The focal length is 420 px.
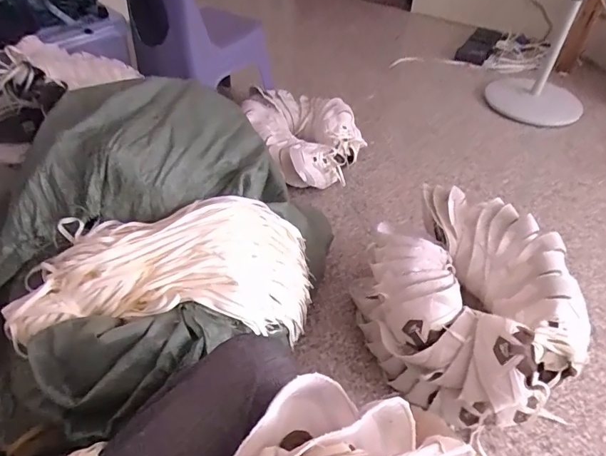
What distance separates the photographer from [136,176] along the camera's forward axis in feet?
2.187

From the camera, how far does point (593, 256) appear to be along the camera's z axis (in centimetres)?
113.2

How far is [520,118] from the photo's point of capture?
1509 millimetres

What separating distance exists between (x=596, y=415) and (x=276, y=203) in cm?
77.1

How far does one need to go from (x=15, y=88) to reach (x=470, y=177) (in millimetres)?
1282

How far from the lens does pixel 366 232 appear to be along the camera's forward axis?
3.834 feet

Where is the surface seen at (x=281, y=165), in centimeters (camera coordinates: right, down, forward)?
(-6.3, -17.9, 122.3)

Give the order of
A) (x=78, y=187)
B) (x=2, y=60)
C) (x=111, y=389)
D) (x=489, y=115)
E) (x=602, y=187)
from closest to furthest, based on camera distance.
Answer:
(x=111, y=389) < (x=78, y=187) < (x=2, y=60) < (x=602, y=187) < (x=489, y=115)

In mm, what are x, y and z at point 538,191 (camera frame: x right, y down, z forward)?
(708, -109, 1269)

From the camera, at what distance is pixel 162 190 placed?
0.706 metres

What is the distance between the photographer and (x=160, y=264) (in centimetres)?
66.8

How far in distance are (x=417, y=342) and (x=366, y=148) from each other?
80.7 cm

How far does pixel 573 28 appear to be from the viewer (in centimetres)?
168.5

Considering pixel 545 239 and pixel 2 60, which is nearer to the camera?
pixel 545 239

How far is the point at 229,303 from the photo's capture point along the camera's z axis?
0.662m

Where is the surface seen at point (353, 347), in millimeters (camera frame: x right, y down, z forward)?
(116, 272, 953)

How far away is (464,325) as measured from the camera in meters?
0.709

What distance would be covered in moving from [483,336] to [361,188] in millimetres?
671

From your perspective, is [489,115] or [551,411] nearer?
[551,411]

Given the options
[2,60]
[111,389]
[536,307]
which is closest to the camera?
[111,389]

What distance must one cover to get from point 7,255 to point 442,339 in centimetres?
71.5

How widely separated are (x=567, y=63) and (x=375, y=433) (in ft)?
6.197

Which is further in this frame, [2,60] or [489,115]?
[489,115]
